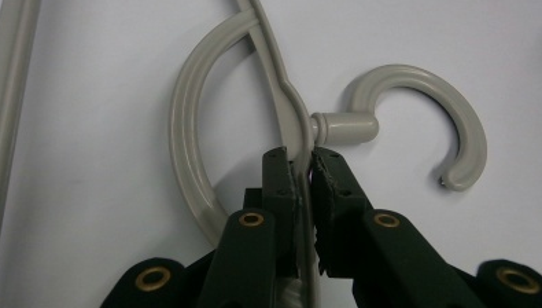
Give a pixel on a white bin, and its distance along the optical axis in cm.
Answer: No white bin in view, so I can't say.
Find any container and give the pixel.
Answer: This photo doesn't show any container.
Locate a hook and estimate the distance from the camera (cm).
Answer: (456,106), 13.4 centimetres
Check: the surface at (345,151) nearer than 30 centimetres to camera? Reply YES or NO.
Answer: YES
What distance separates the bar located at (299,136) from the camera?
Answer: 10.4 centimetres
